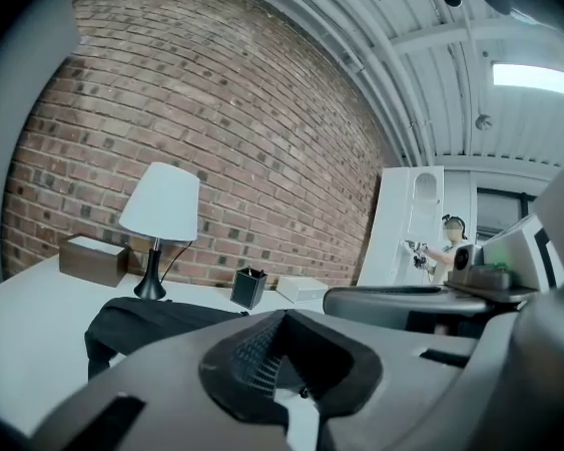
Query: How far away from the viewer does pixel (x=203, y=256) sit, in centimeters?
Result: 53.7 cm.
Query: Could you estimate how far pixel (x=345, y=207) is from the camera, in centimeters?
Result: 103.7 cm.
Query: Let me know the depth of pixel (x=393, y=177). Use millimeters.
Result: 1182 mm.
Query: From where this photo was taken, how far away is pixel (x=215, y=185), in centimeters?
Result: 53.9 cm.
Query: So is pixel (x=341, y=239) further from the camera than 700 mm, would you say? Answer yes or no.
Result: Yes.
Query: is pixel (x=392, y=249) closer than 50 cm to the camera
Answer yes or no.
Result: No.
